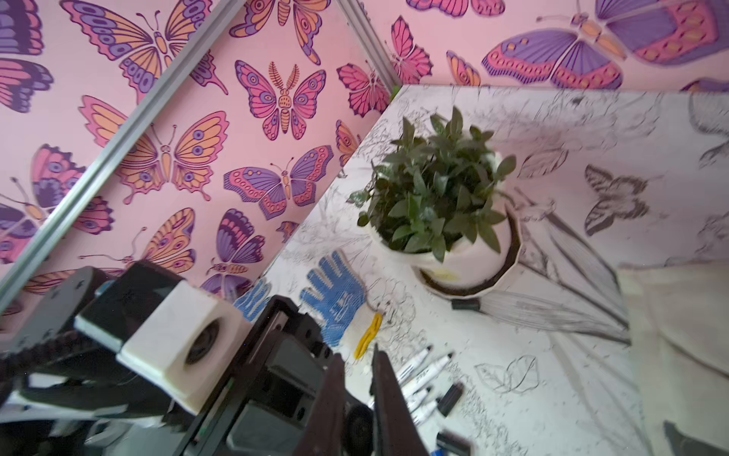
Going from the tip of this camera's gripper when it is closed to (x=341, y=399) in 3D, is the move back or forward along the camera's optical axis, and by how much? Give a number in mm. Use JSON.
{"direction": "back", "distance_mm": 23}

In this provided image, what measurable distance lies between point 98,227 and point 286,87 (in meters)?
0.495

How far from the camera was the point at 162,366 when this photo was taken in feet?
0.293

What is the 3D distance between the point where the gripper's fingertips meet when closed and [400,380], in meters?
0.302

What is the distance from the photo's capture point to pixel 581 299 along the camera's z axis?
28.2 cm

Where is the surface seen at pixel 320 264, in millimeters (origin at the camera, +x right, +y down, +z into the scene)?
(-81, 87, 560)

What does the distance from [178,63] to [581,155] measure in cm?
69.1

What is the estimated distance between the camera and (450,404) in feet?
0.991

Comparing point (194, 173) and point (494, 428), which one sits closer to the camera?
point (494, 428)

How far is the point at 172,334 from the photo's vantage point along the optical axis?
95mm

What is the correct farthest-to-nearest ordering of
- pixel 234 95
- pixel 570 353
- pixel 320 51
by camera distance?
pixel 320 51
pixel 234 95
pixel 570 353

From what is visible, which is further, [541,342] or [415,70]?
[415,70]

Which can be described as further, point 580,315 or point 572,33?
point 572,33

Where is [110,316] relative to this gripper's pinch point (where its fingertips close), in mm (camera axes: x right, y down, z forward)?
(-92, -17, 2)

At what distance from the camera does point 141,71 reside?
0.487 metres

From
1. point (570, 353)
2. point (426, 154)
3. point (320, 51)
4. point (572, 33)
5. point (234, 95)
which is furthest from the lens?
point (320, 51)

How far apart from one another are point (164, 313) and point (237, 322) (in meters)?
0.033

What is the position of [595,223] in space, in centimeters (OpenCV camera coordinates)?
(28.5, 0.2, 30.6)

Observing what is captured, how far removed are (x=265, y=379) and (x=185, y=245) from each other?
2.014 ft

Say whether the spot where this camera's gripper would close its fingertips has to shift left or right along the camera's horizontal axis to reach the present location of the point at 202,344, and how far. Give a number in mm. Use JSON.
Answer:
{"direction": "left", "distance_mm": 64}

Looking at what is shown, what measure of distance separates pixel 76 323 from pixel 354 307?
0.383m

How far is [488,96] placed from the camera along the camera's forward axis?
0.499 metres

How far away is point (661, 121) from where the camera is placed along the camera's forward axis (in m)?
0.314

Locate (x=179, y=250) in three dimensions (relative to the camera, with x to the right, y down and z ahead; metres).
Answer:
(-0.441, 0.067, 0.636)

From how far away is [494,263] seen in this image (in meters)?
0.321

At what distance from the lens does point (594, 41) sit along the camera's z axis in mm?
350

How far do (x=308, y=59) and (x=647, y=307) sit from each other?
0.709 m
